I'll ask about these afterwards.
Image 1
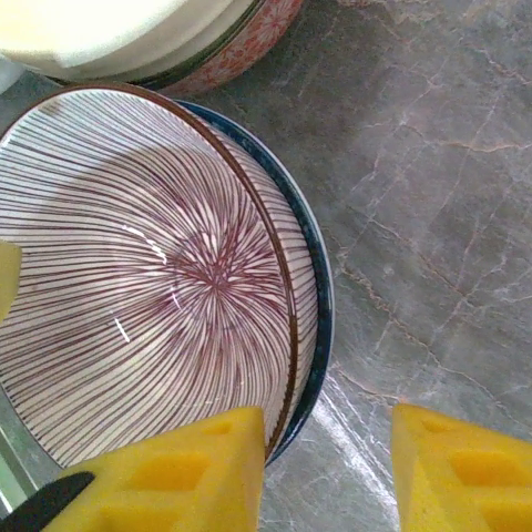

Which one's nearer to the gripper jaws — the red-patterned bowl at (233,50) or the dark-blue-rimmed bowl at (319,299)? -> dark-blue-rimmed bowl
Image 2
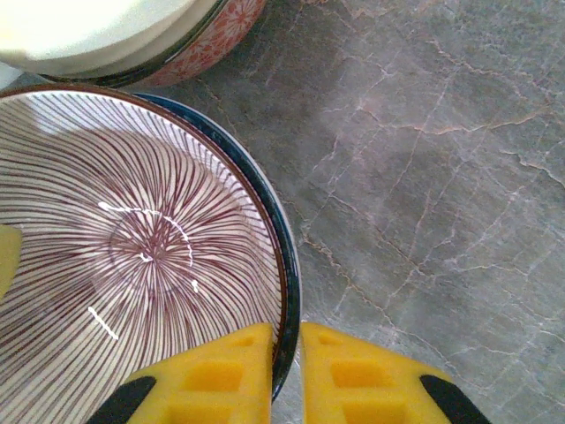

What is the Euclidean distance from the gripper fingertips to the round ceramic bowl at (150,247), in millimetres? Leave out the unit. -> 73
